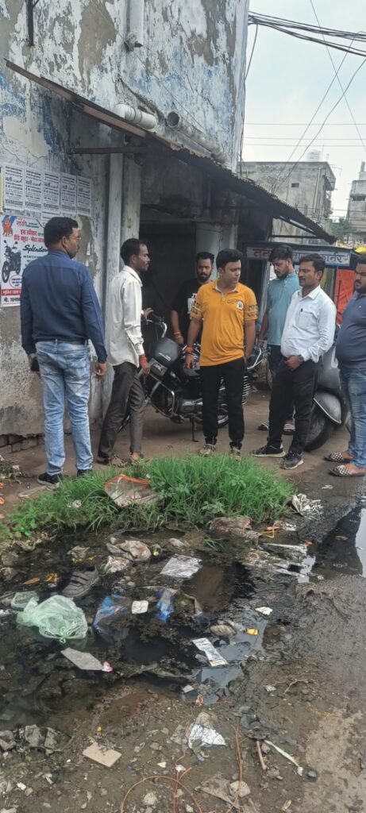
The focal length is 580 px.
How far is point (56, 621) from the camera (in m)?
2.828
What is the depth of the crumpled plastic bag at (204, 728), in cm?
215.0
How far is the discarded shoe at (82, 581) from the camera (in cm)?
323.7
